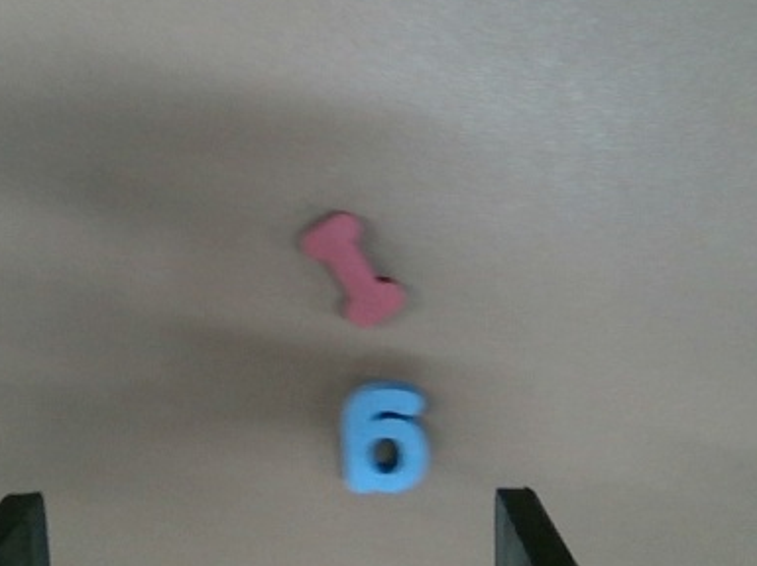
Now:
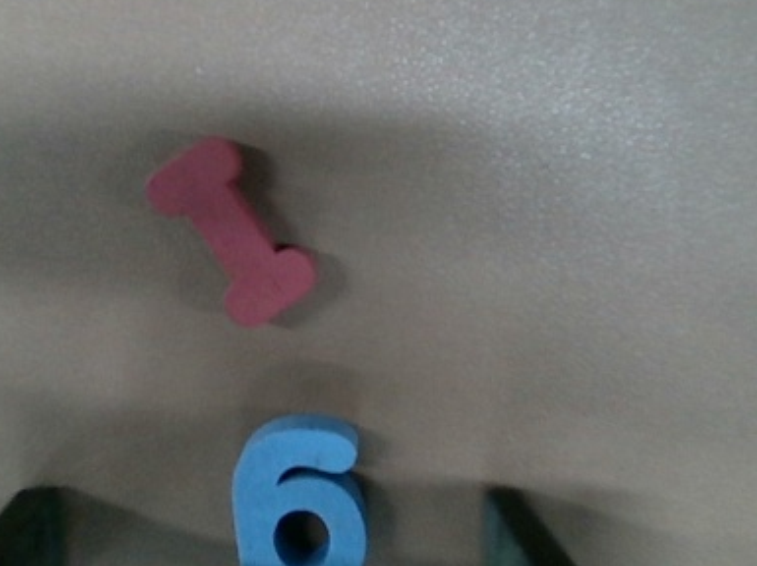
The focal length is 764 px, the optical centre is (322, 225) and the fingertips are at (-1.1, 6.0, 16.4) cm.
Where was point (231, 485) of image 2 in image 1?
[339, 419]
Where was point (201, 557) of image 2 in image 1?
[314, 456]
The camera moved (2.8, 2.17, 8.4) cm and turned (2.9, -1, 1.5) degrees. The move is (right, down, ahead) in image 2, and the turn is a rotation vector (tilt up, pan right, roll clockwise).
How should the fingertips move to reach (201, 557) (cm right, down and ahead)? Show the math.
In image 1: (314, 456)
Lens distortion: small
Corrected for the turn = (314, 456) rotated by (-2.9, 1, -1.5) degrees = (334, 499)
Shift in x = 334 - 201 = 133 px
Pixels from centre = 334 - 322 = 12 px
Depth = (focal length * move right - pixels from centre * move ahead) / shift = (764 * 2.8 - 12 * 8.4) / 133 = (2139.2 - 100.8) / 133 = 2038.4 / 133 = 15.3 cm
Right of the camera = (x - centre x) * depth / focal length = (201 - 322) * 15.3 / 764 = -2.4 cm
Down from the camera = (y - centre y) * depth / focal length = (557 - 225) * 15.3 / 764 = 6.6 cm
Offset = (right, down, depth) - fingertips = (-2.4, 6.6, 15.3) - (-1.1, 6.0, 16.4) = (-1.3, 0.6, -1.1) cm
Would the fingertips close on that exact spot? yes
